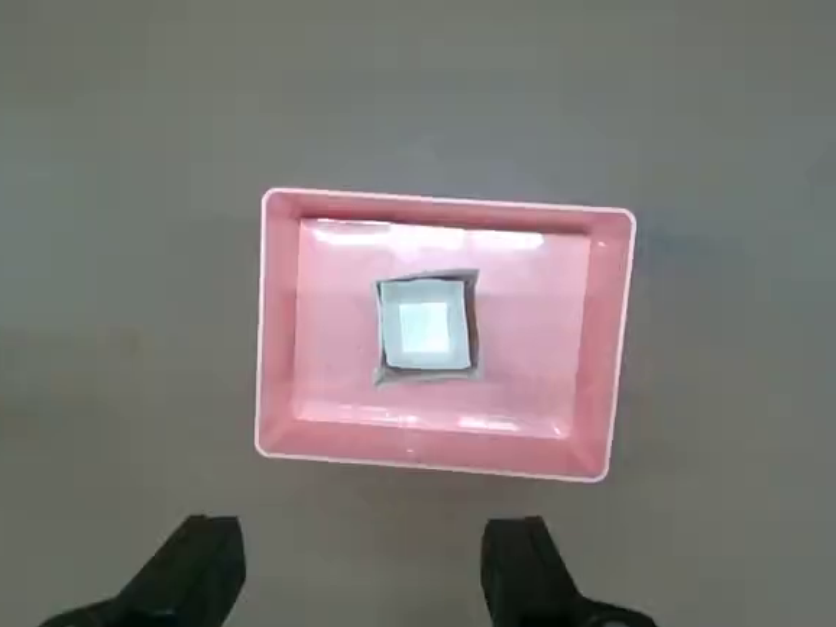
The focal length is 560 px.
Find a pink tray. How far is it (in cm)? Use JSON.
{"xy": [553, 264], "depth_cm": 57.2}
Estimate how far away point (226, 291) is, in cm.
59.6
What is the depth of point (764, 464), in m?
0.59
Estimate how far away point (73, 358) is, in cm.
61.4
